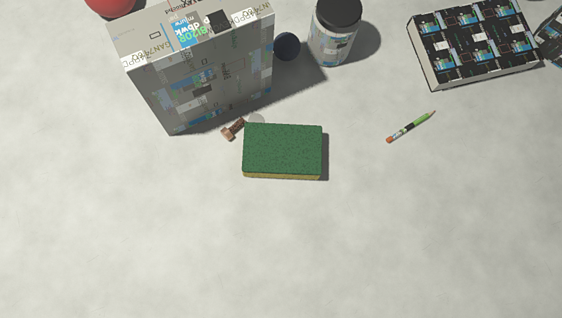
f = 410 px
### How far is it from the jar at (x=333, y=30) over to the spot at (x=278, y=179)?
[1] 674mm
[2] 382mm
[3] 216mm
3

### From where this photo was taken, how far away is the pencil at (x=409, y=126)?
[1] 610mm
[2] 116mm
[3] 350mm
[4] 201mm
1

### Please tell me the depth of the jar at (x=333, y=30) as seen from the camera.
[1] 545mm
[2] 330mm
[3] 199mm
[4] 901mm
1

